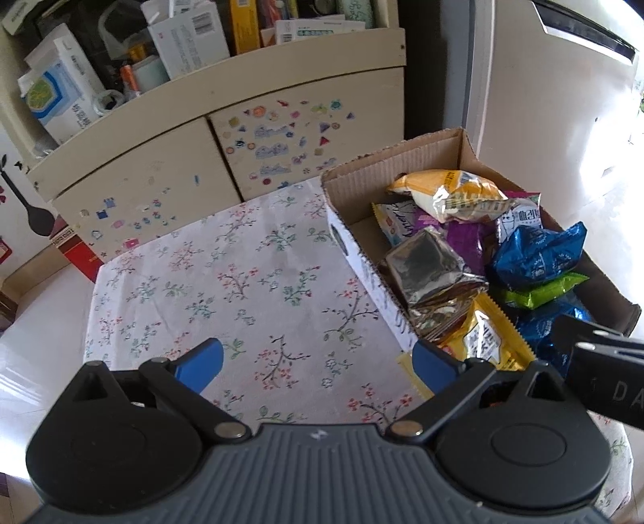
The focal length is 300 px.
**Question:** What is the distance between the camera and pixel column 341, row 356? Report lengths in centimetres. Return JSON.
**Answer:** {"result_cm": 26.3}

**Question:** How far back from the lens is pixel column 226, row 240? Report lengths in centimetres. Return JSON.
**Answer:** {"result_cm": 38.6}

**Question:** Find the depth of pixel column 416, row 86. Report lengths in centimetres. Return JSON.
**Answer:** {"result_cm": 42.3}

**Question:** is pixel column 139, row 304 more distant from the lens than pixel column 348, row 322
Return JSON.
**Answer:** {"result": true}

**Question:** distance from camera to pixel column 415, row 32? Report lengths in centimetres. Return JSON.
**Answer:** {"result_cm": 34.7}

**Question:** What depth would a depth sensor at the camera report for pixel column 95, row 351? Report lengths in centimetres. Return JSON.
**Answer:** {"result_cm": 30.6}

